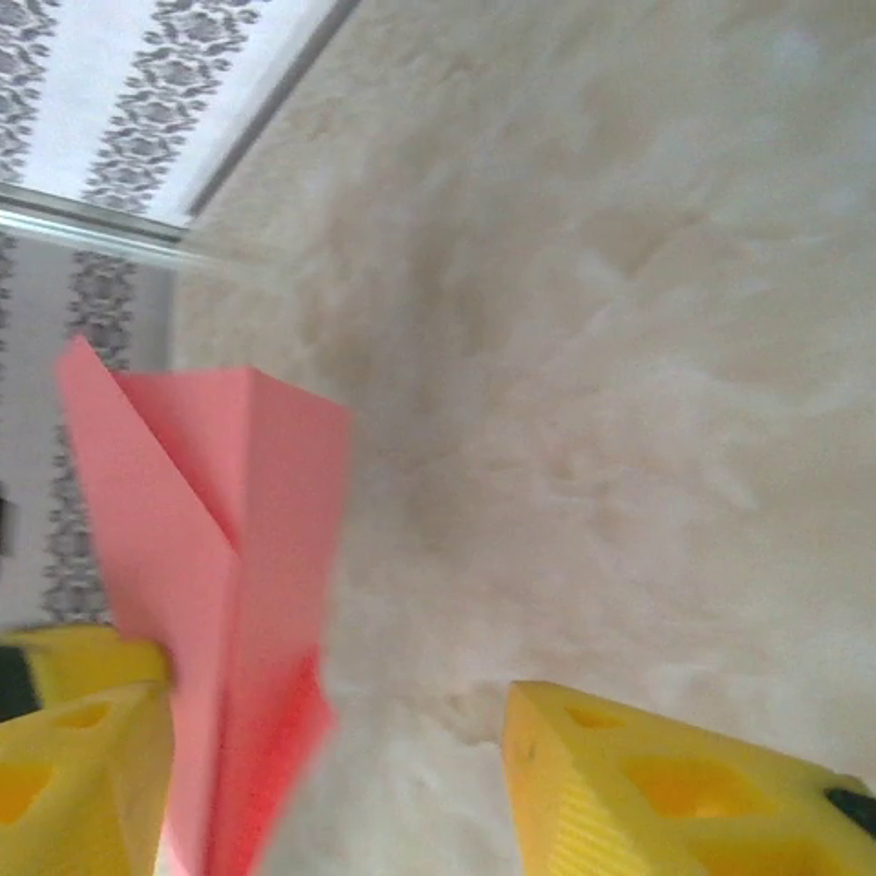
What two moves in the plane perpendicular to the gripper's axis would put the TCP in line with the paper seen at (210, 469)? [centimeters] 4.0 to the left, then 3.6 down
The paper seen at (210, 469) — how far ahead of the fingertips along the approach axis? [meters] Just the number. 0.138
